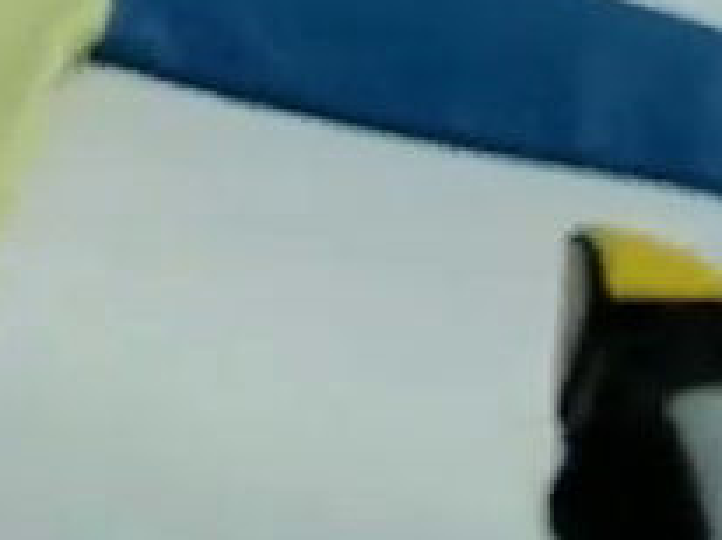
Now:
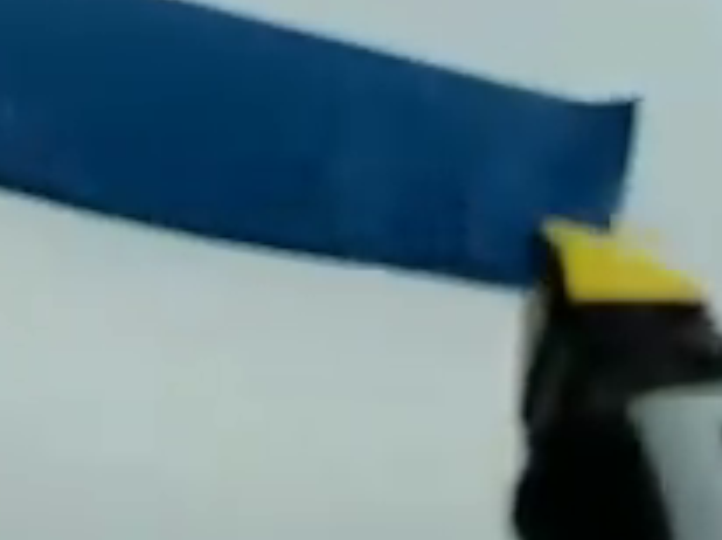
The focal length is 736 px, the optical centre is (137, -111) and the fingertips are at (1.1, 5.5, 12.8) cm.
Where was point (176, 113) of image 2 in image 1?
[430, 41]
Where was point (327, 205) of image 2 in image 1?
[577, 123]
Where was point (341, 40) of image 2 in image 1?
out of view
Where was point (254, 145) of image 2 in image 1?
[504, 70]
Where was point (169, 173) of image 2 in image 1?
[431, 94]
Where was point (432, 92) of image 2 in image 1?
[658, 31]
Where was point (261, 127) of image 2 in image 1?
[508, 55]
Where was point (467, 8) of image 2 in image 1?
out of view
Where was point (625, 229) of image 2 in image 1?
out of view
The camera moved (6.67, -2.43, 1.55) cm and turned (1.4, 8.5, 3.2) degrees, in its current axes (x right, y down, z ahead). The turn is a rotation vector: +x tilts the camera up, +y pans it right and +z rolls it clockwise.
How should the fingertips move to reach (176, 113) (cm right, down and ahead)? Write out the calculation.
Match in image 1: (430, 41)
Lens distortion: too large to triangulate
Depth by eye ~ 28.1 cm
Right of the camera ~ 1.6 cm
Down from the camera ~ 8.9 cm
Offset = (right, down, depth) - fingertips = (1.6, 8.9, 28.1) - (1.1, 5.5, 12.8) = (0.5, 3.4, 15.3) cm
Is that point where the fingertips would close? no
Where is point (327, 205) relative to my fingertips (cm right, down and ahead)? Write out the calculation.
Match in image 1: (577, 123)
Lens distortion: too large to triangulate
Depth by eye ~ 22.9 cm
Right of the camera ~ 6.5 cm
Down from the camera ~ 10.8 cm
Offset = (right, down, depth) - fingertips = (6.5, 10.8, 22.9) - (1.1, 5.5, 12.8) = (5.4, 5.3, 10.1) cm
Is that point where the fingertips would close? no
